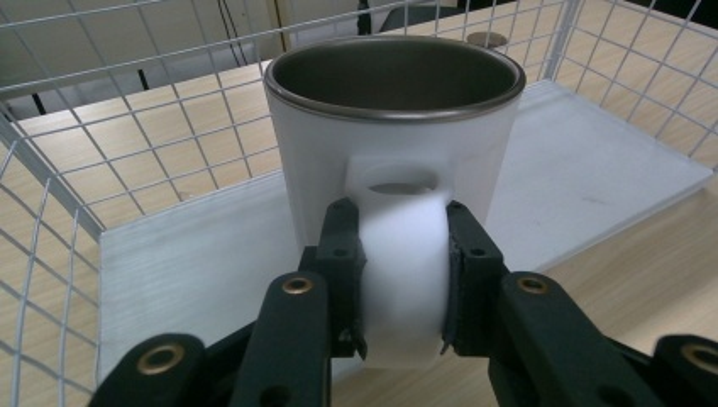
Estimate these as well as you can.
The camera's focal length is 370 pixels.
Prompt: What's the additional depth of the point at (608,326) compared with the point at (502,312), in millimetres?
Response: about 128 millimetres

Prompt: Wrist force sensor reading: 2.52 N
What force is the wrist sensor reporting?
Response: 2.52 N

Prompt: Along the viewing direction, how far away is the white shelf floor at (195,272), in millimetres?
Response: about 212 millimetres

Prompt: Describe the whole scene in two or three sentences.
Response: A black gripper is holding a white mug with a metallic interior by its handle. Behind and below the mug is a flat white board, with wire mesh panels around it. The surface beyond has a light wood look.

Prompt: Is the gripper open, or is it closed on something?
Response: The gripper is closed on the handle of the mug.

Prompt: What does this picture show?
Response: It shows a robot gripper's black fingers pinching the handle of a white mug near a white board and wire mesh.

